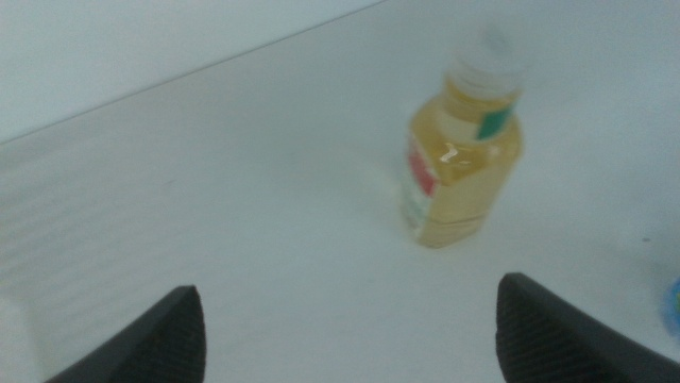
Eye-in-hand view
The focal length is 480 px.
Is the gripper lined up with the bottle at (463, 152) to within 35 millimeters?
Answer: no
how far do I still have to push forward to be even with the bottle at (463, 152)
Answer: 17 centimeters
